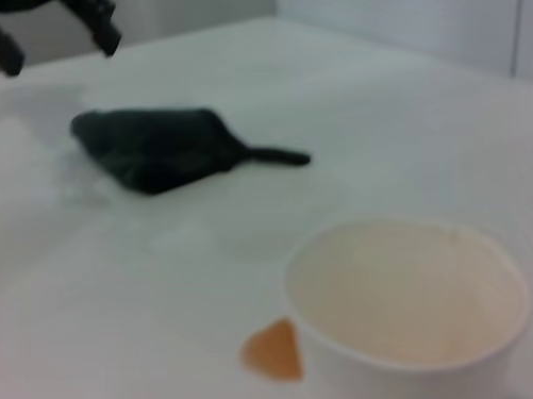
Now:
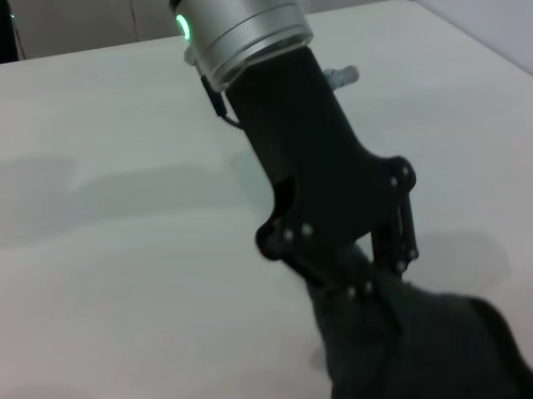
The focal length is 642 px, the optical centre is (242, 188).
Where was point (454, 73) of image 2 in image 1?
[330, 53]
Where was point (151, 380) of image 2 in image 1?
[97, 303]
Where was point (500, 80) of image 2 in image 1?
[371, 51]
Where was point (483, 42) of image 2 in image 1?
[348, 30]
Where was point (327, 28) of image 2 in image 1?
[204, 39]
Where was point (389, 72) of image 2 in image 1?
[272, 59]
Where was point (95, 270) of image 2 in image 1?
[11, 234]
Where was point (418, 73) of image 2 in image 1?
[298, 57]
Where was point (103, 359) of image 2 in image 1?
[38, 297]
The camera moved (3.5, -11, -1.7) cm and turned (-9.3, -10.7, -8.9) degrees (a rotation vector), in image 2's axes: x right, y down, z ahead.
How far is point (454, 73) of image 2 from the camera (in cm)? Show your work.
In image 1: (330, 53)
Lens distortion: small
With the camera's turn undone = (330, 53) rotated by (9.3, 10.7, 8.9) degrees = (495, -43)
Parallax in y = -43 - 73 = -116 px
Pixels from centre = -43 - 188 = -231 px
Depth = (focal length × move down - pixels from centre × move ahead) / parallax = (642 × (-11) - (-231) × (-1.7)) / (-116) = (-7062 - 392.7) / (-116) = -7454.7 / (-116) = 64.3 cm
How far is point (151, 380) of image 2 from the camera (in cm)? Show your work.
In image 1: (97, 303)
Lens distortion: small
With the camera's turn undone = (97, 303) rotated by (9.3, 10.7, 8.9) degrees = (213, 182)
Parallax in y = 182 - 380 = -198 px
Pixels from centre = 182 - 188 = -6 px
Depth = (focal length × move down - pixels from centre × move ahead) / parallax = (642 × (-11) - (-6) × (-1.7)) / (-198) = (-7062 - 10.2) / (-198) = -7072.2 / (-198) = 35.7 cm
